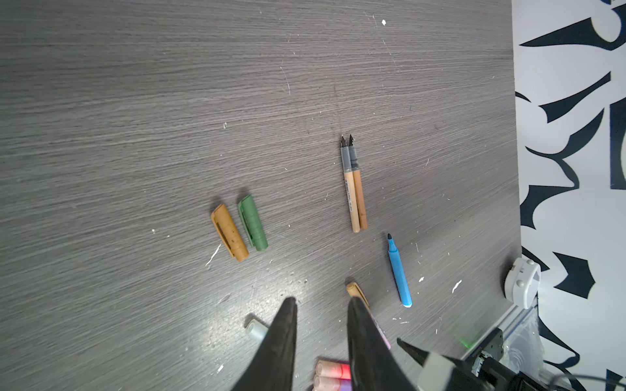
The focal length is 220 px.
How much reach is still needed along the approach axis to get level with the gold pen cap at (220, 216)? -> 4.7 inches
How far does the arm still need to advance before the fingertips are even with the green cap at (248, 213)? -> 5.2 inches
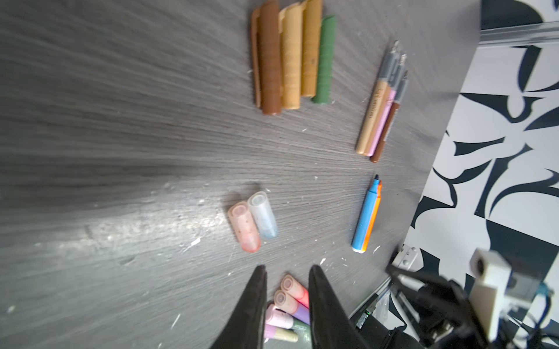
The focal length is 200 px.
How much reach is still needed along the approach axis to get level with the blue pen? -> 7.2 inches
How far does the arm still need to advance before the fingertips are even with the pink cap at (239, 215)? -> 1.8 inches
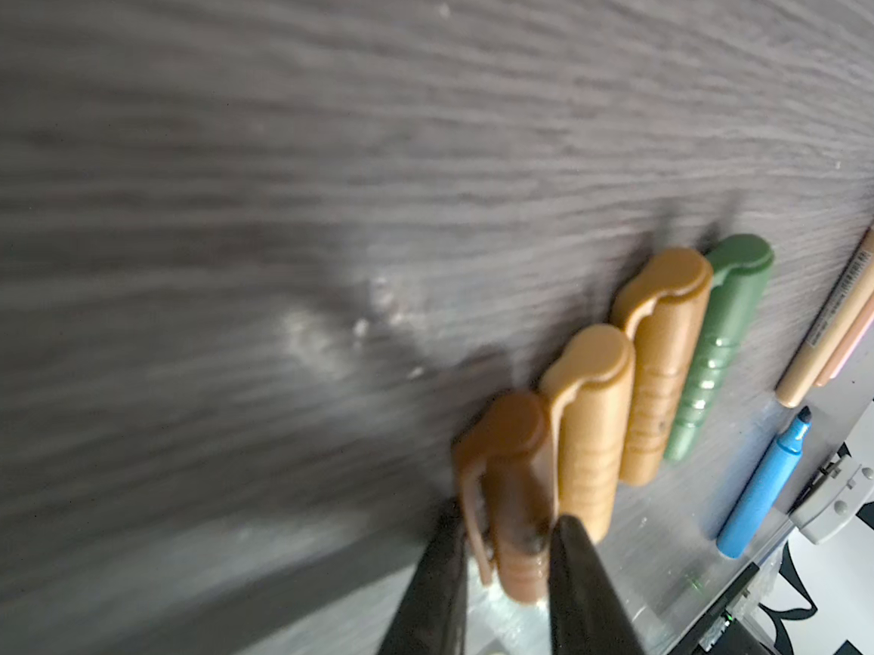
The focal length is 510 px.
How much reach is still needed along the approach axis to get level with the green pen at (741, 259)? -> 1.2 inches
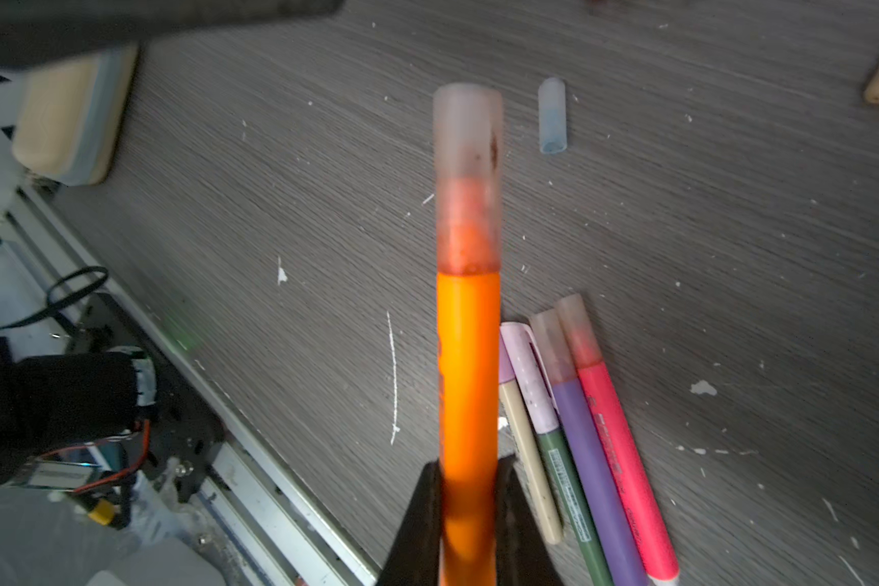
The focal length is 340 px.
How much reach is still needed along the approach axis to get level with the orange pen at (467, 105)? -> 0.6 inches
